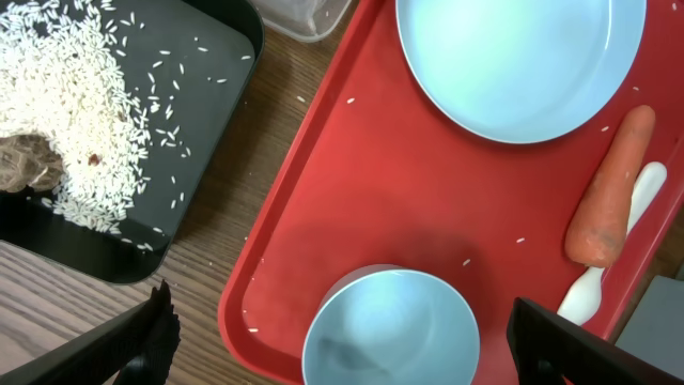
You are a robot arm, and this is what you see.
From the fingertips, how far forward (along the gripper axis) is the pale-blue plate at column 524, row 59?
20.9 cm
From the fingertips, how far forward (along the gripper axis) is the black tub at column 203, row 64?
17.7 cm
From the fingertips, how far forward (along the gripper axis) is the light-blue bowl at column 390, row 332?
12.5 cm
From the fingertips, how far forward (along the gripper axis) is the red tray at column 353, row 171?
16.6 cm
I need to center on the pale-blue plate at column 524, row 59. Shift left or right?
right
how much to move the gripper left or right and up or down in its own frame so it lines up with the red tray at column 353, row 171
right: 0.8 cm and down: 2.6 cm
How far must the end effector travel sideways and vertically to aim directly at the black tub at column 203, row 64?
left: 9.3 cm and up: 4.8 cm
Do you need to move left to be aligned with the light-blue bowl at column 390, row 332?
no
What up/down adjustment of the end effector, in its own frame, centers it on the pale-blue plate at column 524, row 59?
up: 4.9 cm
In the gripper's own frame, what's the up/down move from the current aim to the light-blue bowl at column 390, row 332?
down: 14.4 cm
